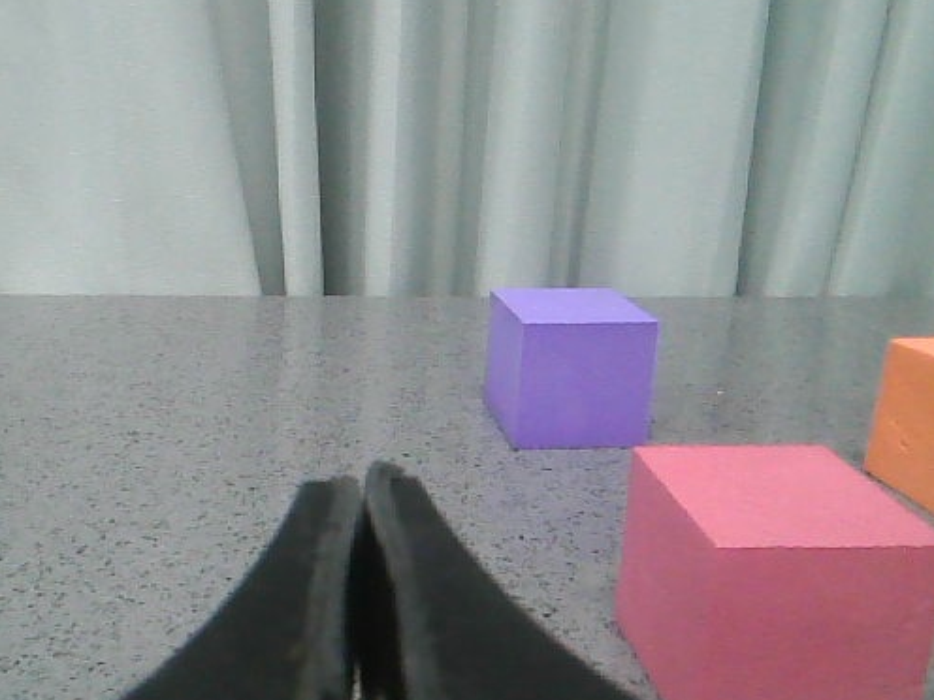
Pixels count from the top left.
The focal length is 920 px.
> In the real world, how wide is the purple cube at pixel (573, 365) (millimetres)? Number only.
79
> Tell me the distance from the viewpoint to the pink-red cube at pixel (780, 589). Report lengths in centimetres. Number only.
22.7
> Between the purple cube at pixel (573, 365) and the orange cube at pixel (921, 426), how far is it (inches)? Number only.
5.4
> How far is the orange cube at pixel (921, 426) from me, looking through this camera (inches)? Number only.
14.6
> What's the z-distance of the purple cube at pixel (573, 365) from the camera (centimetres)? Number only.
40.7
